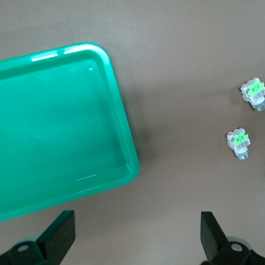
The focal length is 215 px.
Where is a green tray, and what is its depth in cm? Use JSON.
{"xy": [129, 149], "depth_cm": 40.0}
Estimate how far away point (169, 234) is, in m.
0.52
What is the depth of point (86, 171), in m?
0.43
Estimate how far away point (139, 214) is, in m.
0.48
